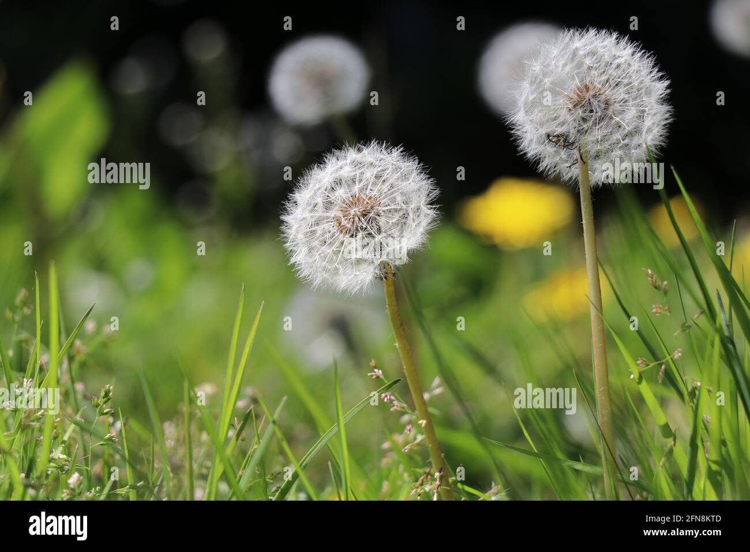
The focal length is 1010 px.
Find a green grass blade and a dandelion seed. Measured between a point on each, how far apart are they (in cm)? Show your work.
Green grass blade: at (52, 371), depth ~ 28.2 cm
Dandelion seed: at (589, 105), depth ~ 28.0 cm
Difference across the image ~ 16.7 cm
Depth difference = 28.2 - 28.0 = 0.2 cm
Distance = sqrt(difference across the image**2 + depth difference**2) = sqrt(16.7**2 + 0.2**2) = 16.7 cm
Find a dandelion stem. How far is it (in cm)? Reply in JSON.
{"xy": [597, 328], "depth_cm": 26.8}
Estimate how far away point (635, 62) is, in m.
0.288
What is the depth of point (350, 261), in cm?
28.6
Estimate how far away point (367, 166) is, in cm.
28.9
